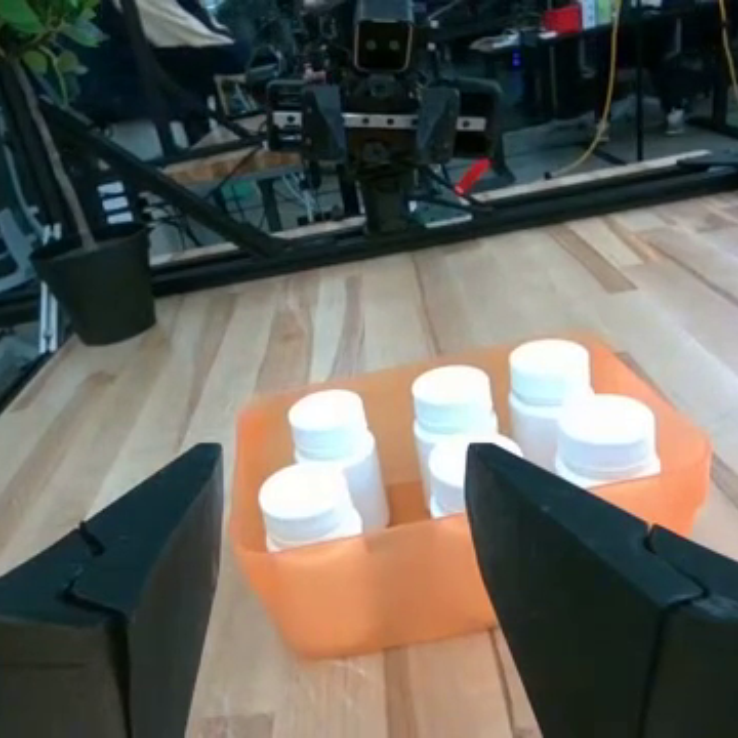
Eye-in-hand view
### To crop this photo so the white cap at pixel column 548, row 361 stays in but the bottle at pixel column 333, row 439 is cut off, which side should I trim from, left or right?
Left.

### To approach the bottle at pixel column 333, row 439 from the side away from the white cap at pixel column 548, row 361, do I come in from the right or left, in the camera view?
Left.

